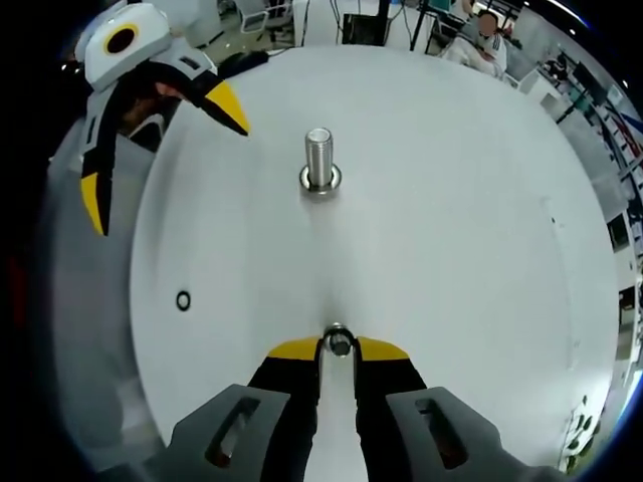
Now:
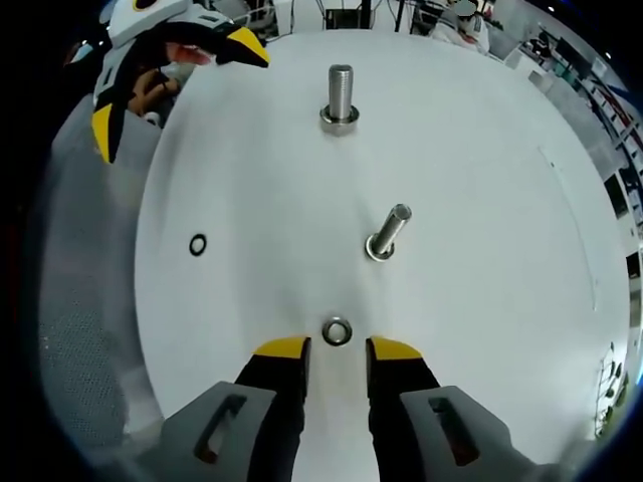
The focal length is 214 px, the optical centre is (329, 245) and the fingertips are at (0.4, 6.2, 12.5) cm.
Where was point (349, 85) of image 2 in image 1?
[328, 152]
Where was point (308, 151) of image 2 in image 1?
[285, 218]
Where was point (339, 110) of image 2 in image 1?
[318, 178]
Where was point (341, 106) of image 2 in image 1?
[320, 174]
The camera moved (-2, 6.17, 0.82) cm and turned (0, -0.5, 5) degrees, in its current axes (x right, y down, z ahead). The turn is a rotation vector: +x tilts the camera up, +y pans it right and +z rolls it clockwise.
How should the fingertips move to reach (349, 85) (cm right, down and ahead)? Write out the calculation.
In image 1: (328, 152)
Lens distortion: too large to triangulate
Depth ≈ 13.2 cm
Right of the camera ≈ 1.5 cm
Down from the camera ≈ -12.5 cm
Offset = (right, down, depth) − fingertips = (1.5, -12.5, 13.2) − (0.4, 6.2, 12.5) = (1.1, -18.7, 0.7) cm
Is that point where the fingertips would close? no
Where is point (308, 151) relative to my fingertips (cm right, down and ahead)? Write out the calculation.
In image 1: (285, 218)
Lens distortion: too large to triangulate
Depth ≈ 17.3 cm
Right of the camera ≈ -1.8 cm
Down from the camera ≈ -8.2 cm
Offset = (right, down, depth) − fingertips = (-1.8, -8.2, 17.3) − (0.4, 6.2, 12.5) = (-2.2, -14.4, 4.8) cm
Is that point where the fingertips would close? no
